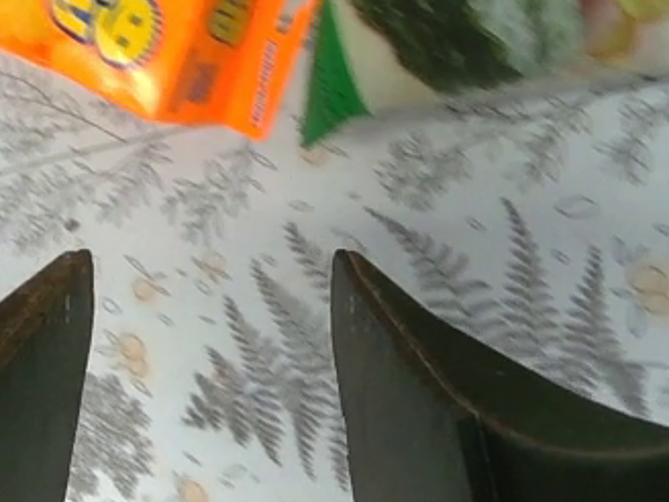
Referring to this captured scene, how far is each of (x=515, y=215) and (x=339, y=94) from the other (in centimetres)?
8.3

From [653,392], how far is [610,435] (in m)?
0.187

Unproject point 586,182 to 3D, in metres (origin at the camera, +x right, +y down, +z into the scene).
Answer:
(0.071, -0.020, 0.242)

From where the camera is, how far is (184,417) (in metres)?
0.306

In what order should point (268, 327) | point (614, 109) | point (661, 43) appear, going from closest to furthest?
point (661, 43)
point (614, 109)
point (268, 327)

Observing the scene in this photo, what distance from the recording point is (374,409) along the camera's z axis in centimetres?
11.1

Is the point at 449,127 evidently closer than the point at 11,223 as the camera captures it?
Yes

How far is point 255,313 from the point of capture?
0.288m

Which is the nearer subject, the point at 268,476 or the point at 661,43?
the point at 661,43

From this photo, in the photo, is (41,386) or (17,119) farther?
(17,119)

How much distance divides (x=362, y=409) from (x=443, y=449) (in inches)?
1.68

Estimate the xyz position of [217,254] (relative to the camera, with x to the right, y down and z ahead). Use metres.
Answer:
(-0.043, 0.001, 0.289)

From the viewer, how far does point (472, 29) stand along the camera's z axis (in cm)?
16.5

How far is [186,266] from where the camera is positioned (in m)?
0.295

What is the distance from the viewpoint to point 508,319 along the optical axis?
256 mm

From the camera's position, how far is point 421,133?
0.841 feet

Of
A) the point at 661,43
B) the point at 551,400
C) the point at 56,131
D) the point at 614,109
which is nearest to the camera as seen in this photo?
the point at 551,400

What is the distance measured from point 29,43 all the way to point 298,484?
0.180m

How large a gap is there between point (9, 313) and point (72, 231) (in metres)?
0.216

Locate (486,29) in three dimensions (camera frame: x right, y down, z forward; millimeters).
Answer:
(31, -45, 165)

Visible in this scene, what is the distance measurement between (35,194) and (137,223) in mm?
51

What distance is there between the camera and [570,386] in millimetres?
254

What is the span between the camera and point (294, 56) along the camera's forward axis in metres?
0.266
